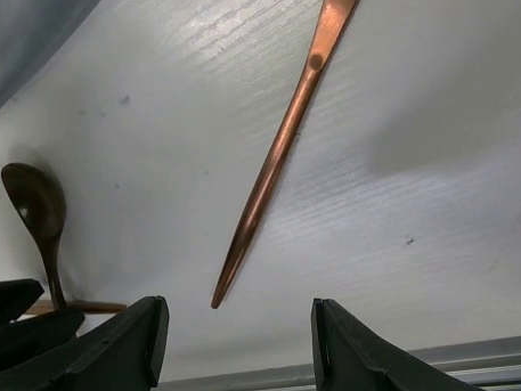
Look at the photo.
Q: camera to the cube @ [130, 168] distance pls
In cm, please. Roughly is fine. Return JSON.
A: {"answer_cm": null}
Q: how far r the fingers from the slim copper-coloured metal utensil @ [279, 152]
In cm, please. Roughly is fine. Return JSON.
A: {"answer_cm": 7}
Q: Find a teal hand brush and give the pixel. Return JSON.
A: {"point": null}
